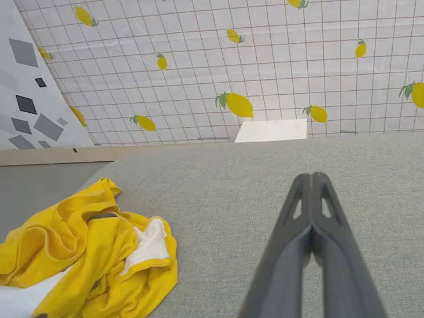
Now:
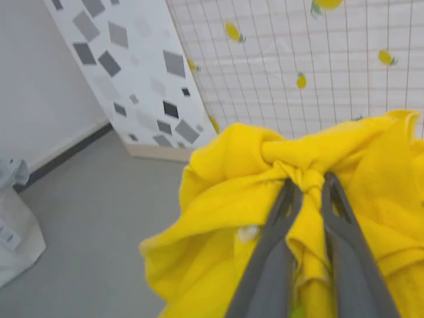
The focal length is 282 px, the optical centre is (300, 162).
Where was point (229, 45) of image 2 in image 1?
[82, 30]
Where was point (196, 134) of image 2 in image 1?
[60, 128]
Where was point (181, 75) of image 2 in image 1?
[33, 65]
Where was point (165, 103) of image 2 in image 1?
[19, 97]
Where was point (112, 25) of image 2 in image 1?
out of view
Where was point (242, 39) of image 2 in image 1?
[94, 23]
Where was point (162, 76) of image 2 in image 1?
[11, 68]
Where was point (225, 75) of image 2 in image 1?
[82, 61]
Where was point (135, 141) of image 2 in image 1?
out of view
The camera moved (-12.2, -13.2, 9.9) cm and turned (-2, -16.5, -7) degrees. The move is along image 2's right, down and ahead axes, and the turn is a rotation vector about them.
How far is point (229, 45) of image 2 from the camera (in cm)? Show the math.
In image 1: (82, 30)
Lens distortion: too large to triangulate
Estimated depth ≈ 80.4 cm
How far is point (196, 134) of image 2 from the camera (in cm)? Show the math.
In image 1: (60, 128)
Lens distortion: too large to triangulate
Estimated depth ≈ 107.3 cm
